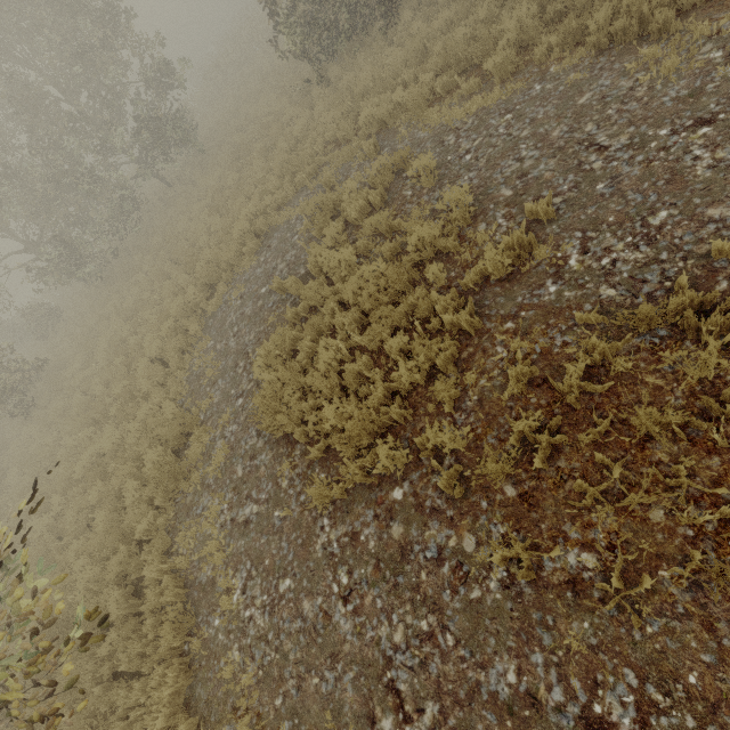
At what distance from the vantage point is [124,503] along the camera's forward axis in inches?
326

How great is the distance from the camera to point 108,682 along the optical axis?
20.5 ft

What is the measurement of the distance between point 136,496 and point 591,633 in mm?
8764

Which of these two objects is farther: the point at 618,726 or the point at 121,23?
the point at 121,23

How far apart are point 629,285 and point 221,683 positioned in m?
7.61

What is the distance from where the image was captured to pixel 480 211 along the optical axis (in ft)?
21.4

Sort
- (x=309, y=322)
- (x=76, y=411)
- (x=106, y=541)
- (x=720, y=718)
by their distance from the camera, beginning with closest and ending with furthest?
(x=720, y=718) < (x=309, y=322) < (x=106, y=541) < (x=76, y=411)

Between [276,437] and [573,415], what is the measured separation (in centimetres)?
494

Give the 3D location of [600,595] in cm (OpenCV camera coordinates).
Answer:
(215, 211, 333)

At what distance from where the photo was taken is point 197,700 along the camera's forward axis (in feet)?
17.2

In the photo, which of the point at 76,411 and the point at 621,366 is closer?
the point at 621,366

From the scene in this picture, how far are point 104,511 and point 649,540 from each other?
33.9 feet

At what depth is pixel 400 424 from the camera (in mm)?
5422

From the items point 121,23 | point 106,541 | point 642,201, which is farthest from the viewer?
point 121,23

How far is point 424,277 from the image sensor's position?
6.57 meters

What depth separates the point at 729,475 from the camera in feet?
10.6

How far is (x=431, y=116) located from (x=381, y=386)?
7.17 m

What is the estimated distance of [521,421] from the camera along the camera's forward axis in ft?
14.0

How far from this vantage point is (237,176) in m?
14.9

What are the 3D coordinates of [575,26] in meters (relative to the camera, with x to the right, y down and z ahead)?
(3.99, -6.41, 6.92)

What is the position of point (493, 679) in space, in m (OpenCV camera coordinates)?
(1.23, 3.01, 3.50)

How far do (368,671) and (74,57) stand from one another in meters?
23.3

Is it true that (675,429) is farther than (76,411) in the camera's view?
No
